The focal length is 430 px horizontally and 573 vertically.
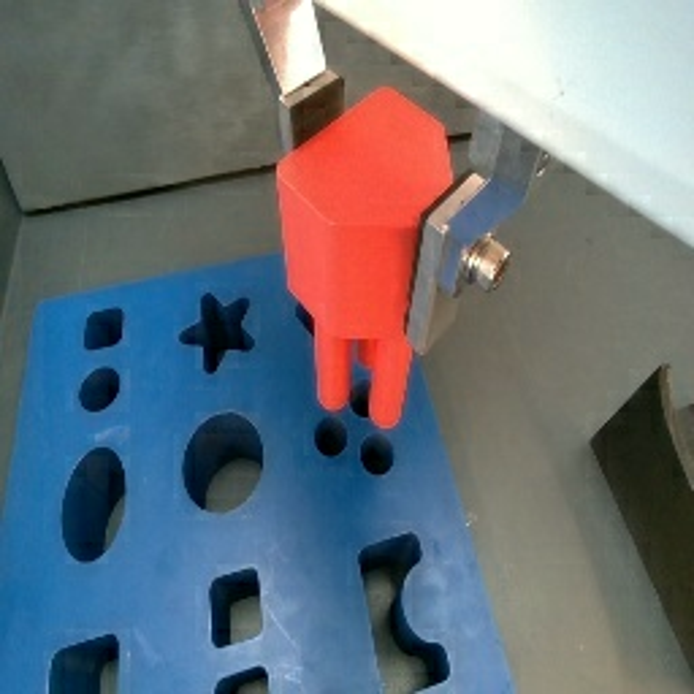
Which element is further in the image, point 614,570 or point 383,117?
point 614,570

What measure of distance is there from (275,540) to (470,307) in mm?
211

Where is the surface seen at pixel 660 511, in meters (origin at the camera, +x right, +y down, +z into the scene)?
(0.185, 0.070, 0.243)

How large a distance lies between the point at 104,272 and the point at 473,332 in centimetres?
29.9

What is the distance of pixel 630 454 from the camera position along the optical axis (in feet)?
0.851

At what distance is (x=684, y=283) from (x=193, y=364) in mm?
398

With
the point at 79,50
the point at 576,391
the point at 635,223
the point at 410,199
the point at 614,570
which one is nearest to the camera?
the point at 410,199

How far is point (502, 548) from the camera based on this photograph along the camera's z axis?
0.262m

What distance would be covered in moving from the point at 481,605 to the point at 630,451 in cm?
13.4

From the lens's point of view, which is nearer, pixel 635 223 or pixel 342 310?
pixel 342 310

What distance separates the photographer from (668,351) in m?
0.328

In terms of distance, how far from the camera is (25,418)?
0.236 metres

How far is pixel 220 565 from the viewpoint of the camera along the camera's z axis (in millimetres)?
207

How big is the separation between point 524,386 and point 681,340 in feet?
0.456

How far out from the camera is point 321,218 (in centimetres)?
12.4

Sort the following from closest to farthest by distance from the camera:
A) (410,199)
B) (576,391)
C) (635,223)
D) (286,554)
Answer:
(410,199) → (286,554) → (576,391) → (635,223)

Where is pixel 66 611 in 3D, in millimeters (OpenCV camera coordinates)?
(-127, 91, 196)

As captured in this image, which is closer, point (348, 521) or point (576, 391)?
point (348, 521)

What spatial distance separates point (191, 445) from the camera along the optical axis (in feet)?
0.776

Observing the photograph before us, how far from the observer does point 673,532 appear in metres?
0.236

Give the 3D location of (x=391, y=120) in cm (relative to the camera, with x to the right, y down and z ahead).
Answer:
(1.8, -5.9, 14.4)

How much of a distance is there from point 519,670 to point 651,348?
0.720ft

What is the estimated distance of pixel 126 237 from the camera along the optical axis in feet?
1.186
